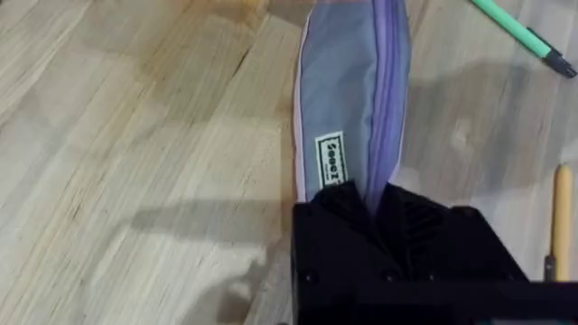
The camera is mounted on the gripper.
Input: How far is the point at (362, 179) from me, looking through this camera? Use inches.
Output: Approximately 7.2 inches.
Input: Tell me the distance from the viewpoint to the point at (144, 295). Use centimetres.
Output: Roughly 23.5 centimetres from the viewpoint.
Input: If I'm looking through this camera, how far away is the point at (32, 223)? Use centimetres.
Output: That's 23.9 centimetres.
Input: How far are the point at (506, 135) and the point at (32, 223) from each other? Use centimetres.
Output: About 39.4 centimetres, straight-line.
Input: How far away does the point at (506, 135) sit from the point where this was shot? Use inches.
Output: The point at (506, 135) sits about 11.7 inches away.
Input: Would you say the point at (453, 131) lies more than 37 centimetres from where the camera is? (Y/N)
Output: N
